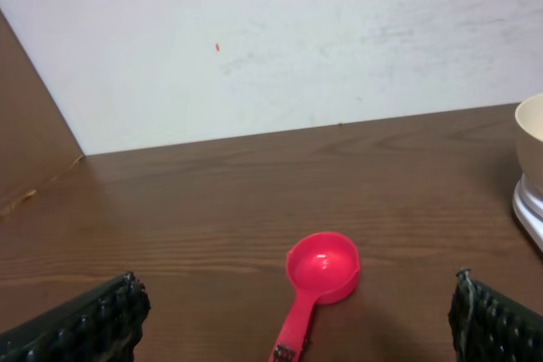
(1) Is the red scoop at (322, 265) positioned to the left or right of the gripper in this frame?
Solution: right
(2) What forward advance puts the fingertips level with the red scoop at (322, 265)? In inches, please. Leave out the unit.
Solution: 6.7
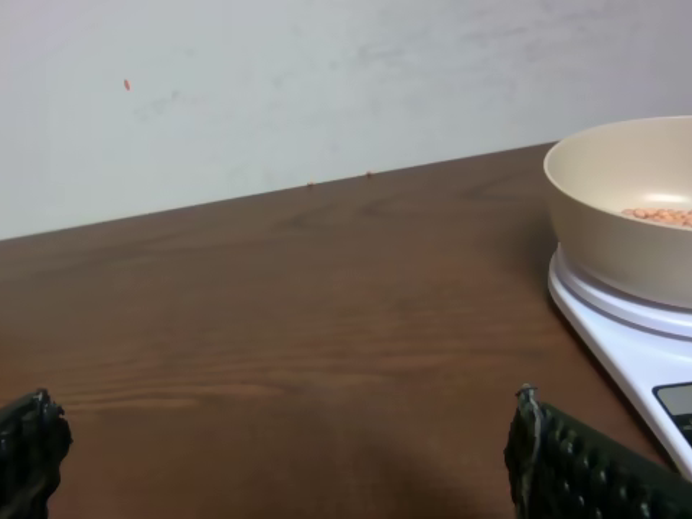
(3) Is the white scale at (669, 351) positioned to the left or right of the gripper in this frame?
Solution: right
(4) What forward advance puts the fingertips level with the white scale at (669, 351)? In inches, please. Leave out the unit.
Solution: 5.5
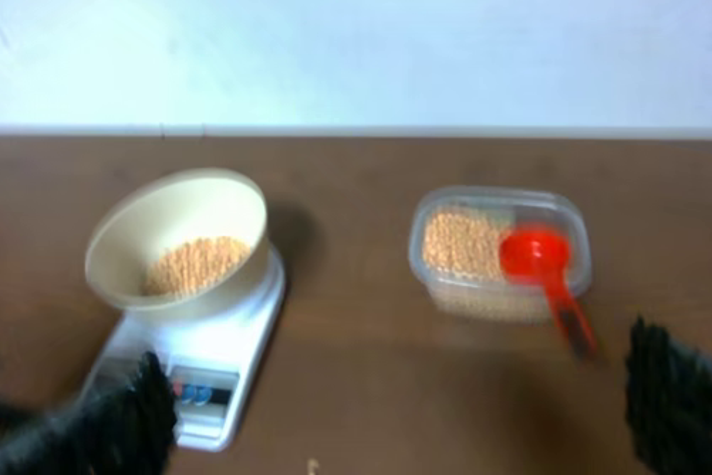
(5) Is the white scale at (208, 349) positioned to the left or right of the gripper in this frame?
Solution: left
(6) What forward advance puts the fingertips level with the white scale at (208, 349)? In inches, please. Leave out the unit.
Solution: 10.3
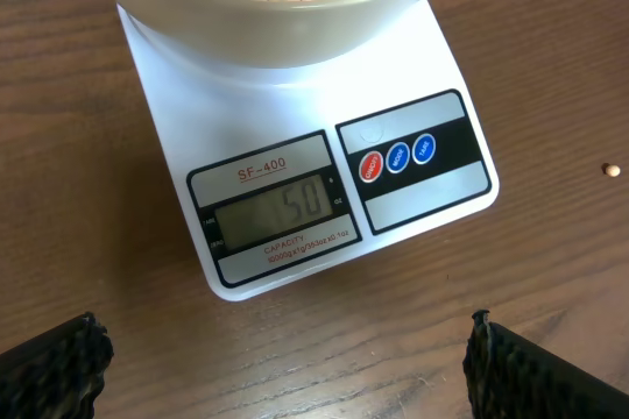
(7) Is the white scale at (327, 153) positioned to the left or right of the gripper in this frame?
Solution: right
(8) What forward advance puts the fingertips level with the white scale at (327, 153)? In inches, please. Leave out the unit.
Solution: 3.9
